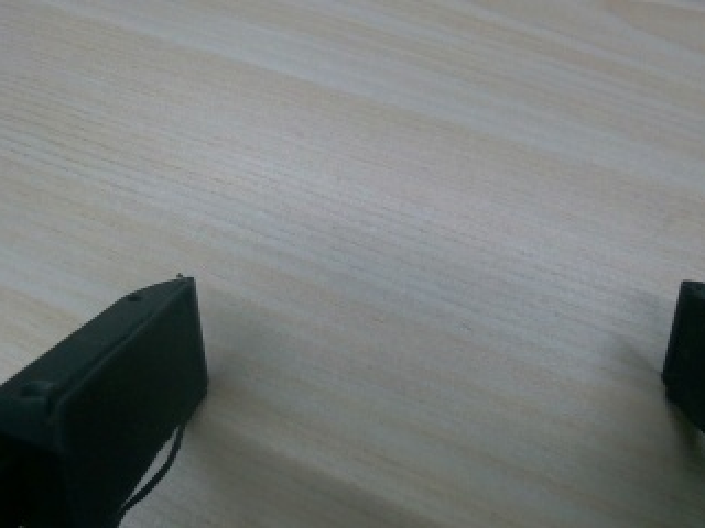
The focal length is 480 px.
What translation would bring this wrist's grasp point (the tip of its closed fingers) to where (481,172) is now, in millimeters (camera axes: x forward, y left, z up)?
(7, -14, 32)

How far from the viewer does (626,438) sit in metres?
0.089

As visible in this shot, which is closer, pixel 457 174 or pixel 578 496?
pixel 578 496

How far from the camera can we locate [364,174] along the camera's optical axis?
4.73 inches

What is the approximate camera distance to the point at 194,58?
14.3 centimetres

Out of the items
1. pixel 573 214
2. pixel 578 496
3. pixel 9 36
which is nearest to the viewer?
pixel 578 496

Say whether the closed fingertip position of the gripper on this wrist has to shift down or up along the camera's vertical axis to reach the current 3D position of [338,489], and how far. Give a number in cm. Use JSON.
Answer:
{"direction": "down", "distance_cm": 3.4}

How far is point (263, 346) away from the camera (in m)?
0.104

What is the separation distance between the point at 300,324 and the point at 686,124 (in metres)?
0.113

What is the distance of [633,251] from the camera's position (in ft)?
0.347

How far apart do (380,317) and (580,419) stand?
0.046 m

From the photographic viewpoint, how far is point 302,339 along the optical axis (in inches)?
4.07

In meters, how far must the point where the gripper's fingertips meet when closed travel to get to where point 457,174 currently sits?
0.033

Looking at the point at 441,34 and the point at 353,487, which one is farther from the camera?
the point at 441,34

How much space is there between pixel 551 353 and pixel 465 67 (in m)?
0.084

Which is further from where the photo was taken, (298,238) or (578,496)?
(298,238)

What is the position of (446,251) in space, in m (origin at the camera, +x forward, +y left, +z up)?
(0.110, -0.022, 0.003)

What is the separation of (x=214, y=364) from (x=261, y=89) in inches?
3.03

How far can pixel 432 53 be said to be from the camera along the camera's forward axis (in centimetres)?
13.7

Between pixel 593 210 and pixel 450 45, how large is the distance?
65 millimetres

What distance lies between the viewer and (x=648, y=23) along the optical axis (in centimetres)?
13.7

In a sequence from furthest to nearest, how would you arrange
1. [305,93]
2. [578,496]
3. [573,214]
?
[305,93] → [573,214] → [578,496]

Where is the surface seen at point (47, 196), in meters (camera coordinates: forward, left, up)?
(0.125, 0.076, 0.017)

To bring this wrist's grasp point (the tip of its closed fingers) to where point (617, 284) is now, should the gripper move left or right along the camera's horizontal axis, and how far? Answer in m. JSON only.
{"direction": "right", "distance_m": 0.042}

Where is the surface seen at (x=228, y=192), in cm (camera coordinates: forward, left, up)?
(12.1, 3.1, 1.8)

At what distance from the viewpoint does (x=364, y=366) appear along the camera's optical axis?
10.0 cm

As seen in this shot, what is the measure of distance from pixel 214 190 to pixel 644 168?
0.108m
